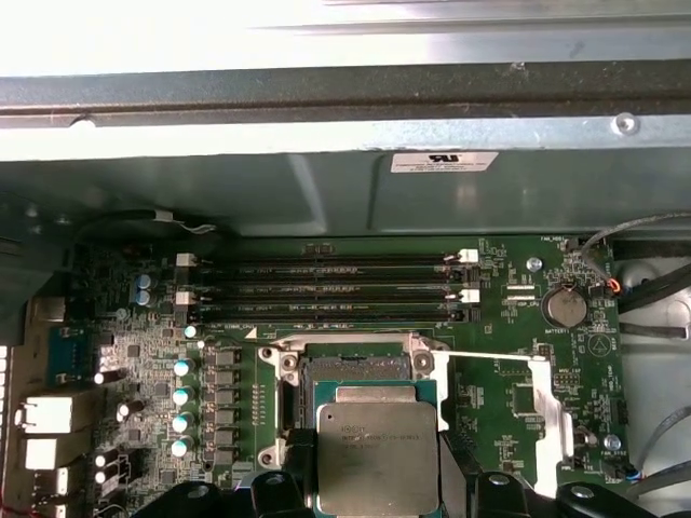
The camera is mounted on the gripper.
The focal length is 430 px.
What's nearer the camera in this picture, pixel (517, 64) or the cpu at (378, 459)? Pixel (517, 64) is in front.
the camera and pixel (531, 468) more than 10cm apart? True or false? true
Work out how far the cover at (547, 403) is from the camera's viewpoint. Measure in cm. Depth: 17.8cm.
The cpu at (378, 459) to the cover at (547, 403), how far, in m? My estimate is 0.082m.
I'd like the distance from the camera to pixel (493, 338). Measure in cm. Maybe 23.0cm.
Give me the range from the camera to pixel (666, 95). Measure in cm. I'd say 8.8cm.
